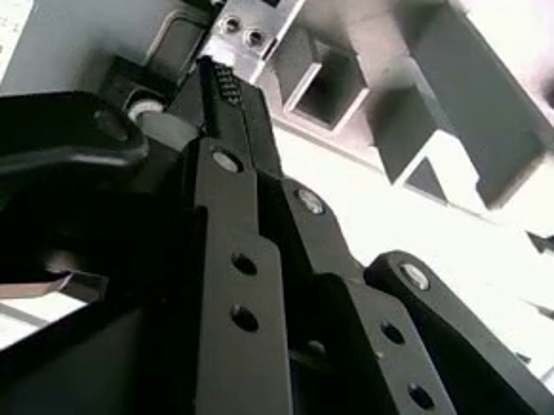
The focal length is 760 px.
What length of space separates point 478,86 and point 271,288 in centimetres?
24.0

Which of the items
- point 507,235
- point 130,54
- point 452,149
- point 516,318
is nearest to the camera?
point 130,54

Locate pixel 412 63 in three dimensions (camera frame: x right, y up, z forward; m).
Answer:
(0.066, 0.072, 0.387)

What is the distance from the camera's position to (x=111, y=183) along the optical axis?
0.365 ft

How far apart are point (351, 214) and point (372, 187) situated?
0.82 inches

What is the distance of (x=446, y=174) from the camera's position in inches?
16.85

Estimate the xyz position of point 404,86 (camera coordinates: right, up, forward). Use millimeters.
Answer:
(64, 62, 394)

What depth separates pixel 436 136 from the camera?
36.6cm

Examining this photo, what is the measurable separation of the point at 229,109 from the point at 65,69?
3.27 inches

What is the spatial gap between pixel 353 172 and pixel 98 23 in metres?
0.247

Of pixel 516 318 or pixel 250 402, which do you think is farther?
pixel 516 318

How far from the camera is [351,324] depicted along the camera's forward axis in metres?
0.099

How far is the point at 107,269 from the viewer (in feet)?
0.371

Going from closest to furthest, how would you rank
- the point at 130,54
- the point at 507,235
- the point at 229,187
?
the point at 229,187 → the point at 130,54 → the point at 507,235

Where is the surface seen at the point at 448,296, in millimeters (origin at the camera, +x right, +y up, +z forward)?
(26, -14, 125)

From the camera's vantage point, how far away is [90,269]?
0.111 m

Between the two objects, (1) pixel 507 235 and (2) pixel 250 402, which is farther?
(1) pixel 507 235

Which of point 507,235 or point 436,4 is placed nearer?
point 436,4

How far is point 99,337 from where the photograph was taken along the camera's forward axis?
0.083 metres

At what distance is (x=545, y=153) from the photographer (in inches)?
10.11

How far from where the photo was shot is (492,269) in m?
0.480

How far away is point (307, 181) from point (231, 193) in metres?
0.316

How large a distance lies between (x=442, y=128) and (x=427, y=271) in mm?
248
